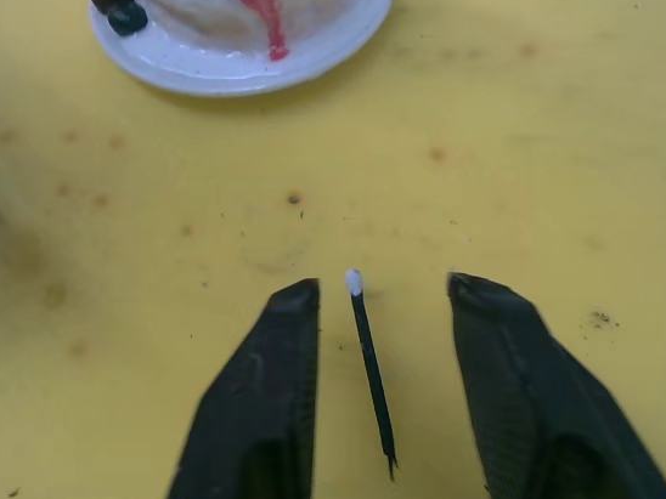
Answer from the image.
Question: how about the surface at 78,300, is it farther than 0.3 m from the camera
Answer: Nope.

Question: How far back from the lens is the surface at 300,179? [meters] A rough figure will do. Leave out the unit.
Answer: 0.16

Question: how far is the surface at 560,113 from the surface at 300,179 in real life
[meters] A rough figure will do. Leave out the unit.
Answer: 0.10

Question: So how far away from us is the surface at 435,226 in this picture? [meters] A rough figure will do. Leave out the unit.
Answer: 0.15

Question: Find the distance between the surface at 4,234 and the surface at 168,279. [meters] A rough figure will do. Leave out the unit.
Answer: 0.06

